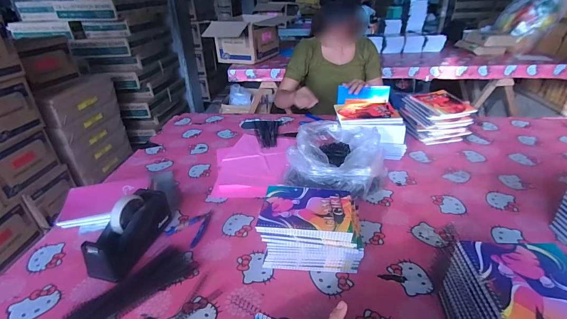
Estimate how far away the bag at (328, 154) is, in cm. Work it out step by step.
Endpoints: (286, 157), (383, 157)
True size ≈ 28.8 cm
Apparent size = 383 − 286 = 97 px
Focal length ≈ 300 px
Depth = focal length × true size ÷ apparent size = 300 × 28.8 ÷ 97 = 89.1 cm
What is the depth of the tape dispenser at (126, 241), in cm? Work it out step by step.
Endpoints: (162, 191), (89, 276)
True size ≈ 24.3 cm
Apparent size = √((162 − 89)² + (276 − 191)²) = 112 px
Depth = focal length × true size ÷ apparent size = 300 × 24.3 ÷ 112 = 65.1 cm
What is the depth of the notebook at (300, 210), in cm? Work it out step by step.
Endpoints: (259, 213), (358, 223)
True size ≈ 22.0 cm
Apparent size = √((358 − 259)² + (223 − 213)²) = 100 px
Depth = focal length × true size ÷ apparent size = 300 × 22.0 ÷ 100 = 66.0 cm
